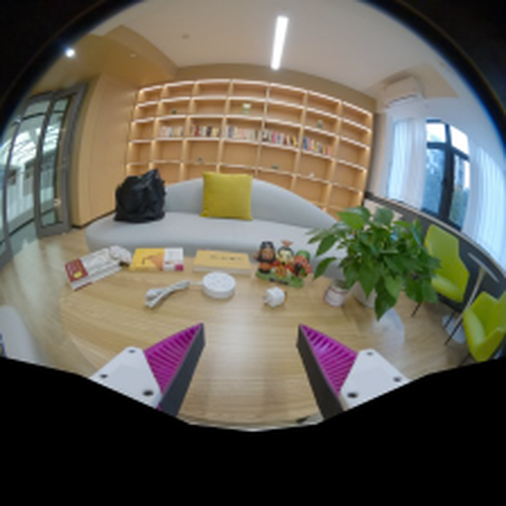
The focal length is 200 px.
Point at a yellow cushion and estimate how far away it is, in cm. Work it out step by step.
Position in the image: (224, 195)
Opposite edges: (205, 194), (250, 197)
Span in pixels = √((250 − 205)² + (197 − 194)²) = 45 px
True span ≈ 35.0 cm
Depth = focal length × true span / span in pixels = 200 × 35.0 / 45 = 155.6 cm
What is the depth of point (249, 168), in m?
2.666
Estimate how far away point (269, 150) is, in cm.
266.0
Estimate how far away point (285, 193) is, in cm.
162.8
